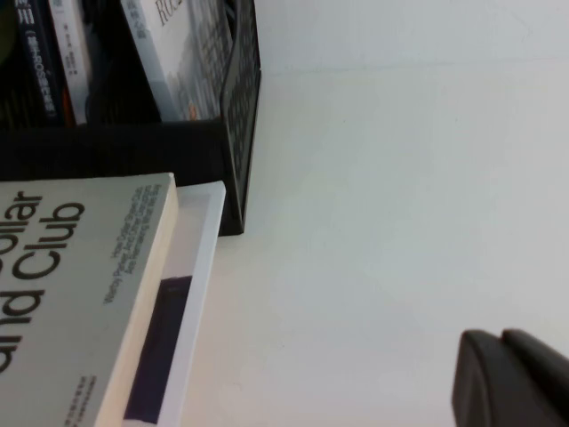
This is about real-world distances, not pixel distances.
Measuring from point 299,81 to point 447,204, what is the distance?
0.774 ft

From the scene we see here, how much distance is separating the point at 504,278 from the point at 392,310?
0.076 meters

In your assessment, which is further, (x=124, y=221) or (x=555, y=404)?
(x=124, y=221)

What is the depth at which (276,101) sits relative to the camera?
530 millimetres

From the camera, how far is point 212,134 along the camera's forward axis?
1.068ft

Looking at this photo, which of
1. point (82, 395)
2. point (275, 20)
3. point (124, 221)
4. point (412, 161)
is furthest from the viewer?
point (275, 20)

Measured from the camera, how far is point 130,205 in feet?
1.008

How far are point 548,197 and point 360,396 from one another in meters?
0.217

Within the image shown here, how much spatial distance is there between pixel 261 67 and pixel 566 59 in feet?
1.029

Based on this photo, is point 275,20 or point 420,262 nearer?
point 420,262

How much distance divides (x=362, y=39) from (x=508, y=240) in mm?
286

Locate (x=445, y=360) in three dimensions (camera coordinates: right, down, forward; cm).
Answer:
(9.0, 7.5, 29.8)

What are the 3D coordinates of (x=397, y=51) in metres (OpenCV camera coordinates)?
(0.119, -0.180, 0.562)

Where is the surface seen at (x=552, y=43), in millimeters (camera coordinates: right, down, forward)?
(273, -184, 550)

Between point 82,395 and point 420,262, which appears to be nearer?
point 82,395

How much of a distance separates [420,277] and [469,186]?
0.107 m

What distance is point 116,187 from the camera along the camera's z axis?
1.056 ft

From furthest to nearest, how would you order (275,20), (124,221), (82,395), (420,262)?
(275,20), (420,262), (124,221), (82,395)

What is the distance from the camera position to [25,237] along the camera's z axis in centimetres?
29.1

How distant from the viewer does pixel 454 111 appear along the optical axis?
0.494 meters

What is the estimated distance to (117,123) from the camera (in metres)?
0.371

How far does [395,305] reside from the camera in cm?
32.9

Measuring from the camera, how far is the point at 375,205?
0.401 meters
